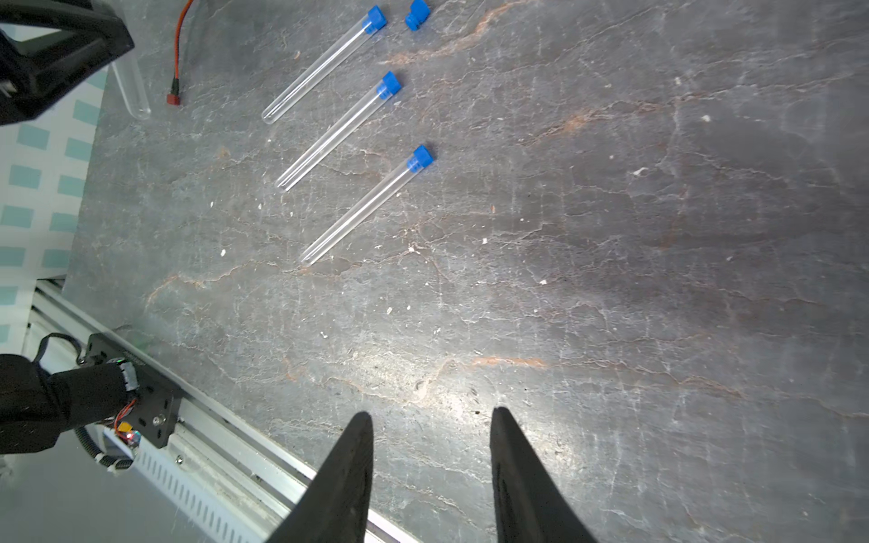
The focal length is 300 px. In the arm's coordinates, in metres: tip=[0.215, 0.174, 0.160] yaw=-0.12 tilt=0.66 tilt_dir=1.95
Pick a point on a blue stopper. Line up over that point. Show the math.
Blue stopper: pixel (390, 84)
Spot straight below the gripper: (498, 354)
Offset right in the image ≈ -0.089 m
Offset up in the image ≈ 0.218 m
Image right, in the arm's axes = (cos(yaw), sin(yaw)) = (cos(-0.12), sin(-0.12)) = (0.993, -0.120)
Image up, in the arm's axes = (-sin(yaw), cos(yaw)) = (0.120, 0.993)
Move = offset right · image right + offset up · image up = -0.089 · (0.993, -0.120) + 0.218 · (0.120, 0.993) = (-0.062, 0.227) m
Target = tip + move = (0.215, 0.174) + (-0.062, 0.227) = (0.153, 0.401) m
Length of the move = √((-0.062)² + 0.227²) = 0.235 m
Lined up before the move (within 0.02 m)? 0.235 ≥ 0.02, so no
